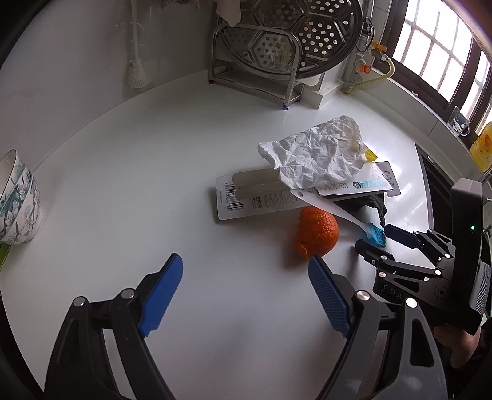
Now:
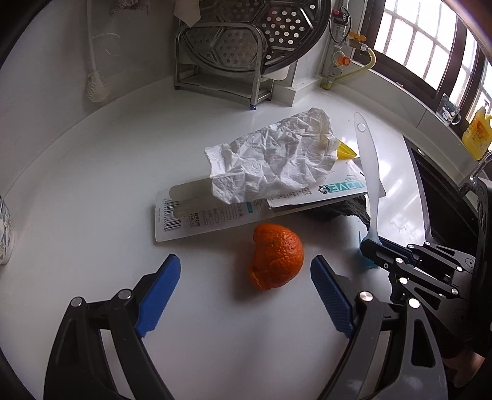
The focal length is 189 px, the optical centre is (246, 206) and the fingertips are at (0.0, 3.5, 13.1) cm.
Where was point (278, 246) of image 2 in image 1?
[322, 223]
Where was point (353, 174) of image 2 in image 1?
[376, 175]
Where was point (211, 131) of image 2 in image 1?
[252, 127]
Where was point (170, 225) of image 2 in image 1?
[233, 206]
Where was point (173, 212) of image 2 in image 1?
[235, 195]
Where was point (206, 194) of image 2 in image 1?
[270, 181]
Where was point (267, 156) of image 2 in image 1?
[313, 155]
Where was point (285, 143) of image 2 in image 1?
[326, 144]
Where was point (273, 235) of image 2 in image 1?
[318, 215]
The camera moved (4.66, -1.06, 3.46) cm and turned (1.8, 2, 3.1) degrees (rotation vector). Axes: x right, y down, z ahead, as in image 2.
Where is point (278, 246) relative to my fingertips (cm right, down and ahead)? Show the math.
Match in image 1: (322, 223)
Lens distortion: too large to triangulate
Depth ≈ 12.7 cm
Right of the camera = (x − centre x) × depth / focal length = (278 − 246) × 12.7 / 189 = 2.2 cm
Down from the camera = (y − centre y) × depth / focal length = (246 − 206) × 12.7 / 189 = 2.7 cm
From the fingertips = (right, down, depth) − fingertips = (2.2, 2.7, 12.7) − (0.0, 3.5, 13.1) = (2.2, -0.8, -0.4) cm
Between the fingers? maybe
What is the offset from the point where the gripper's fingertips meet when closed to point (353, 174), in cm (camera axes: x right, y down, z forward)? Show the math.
Match in image 1: (376, 175)
Lens distortion: too large to triangulate
Depth ≈ 16.3 cm
Right of the camera ≈ 10.6 cm
Down from the camera ≈ -3.1 cm
From the fingertips = (right, down, depth) − fingertips = (10.6, -3.1, 16.3) − (0.0, 3.5, 13.1) = (10.6, -6.6, 3.2) cm
Between the fingers? no
